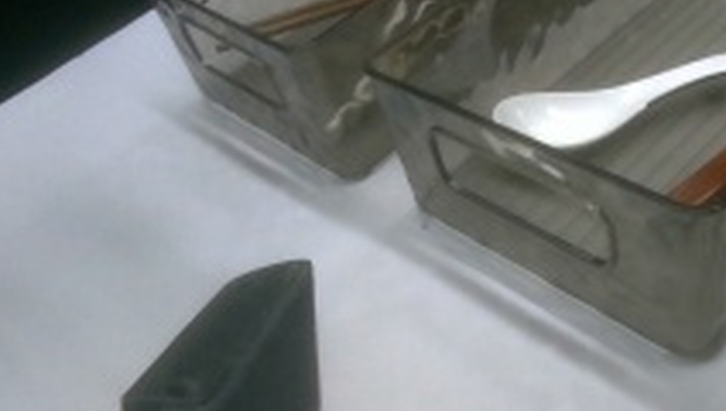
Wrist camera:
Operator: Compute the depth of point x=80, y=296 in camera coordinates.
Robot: About 36.6 cm.
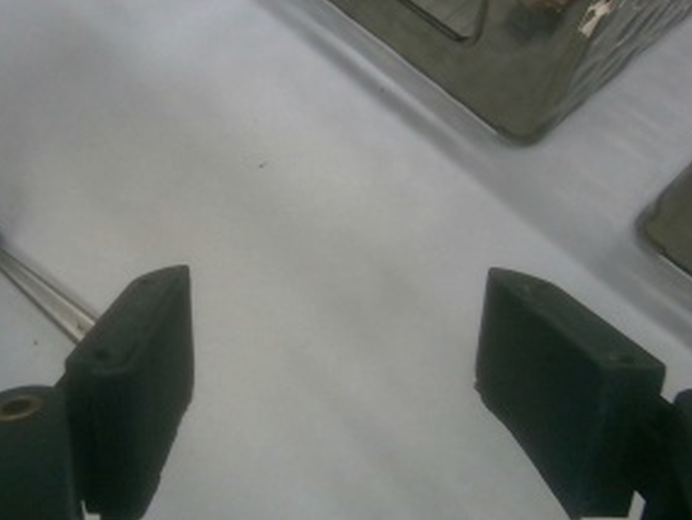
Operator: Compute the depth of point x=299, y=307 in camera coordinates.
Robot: About 19.8 cm.
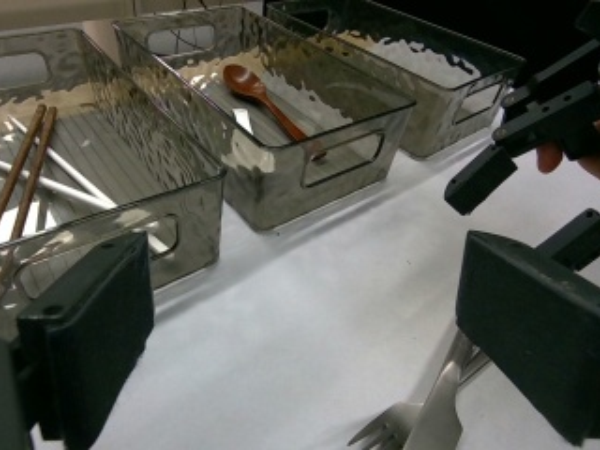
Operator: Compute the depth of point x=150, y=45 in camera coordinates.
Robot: About 42.0 cm.
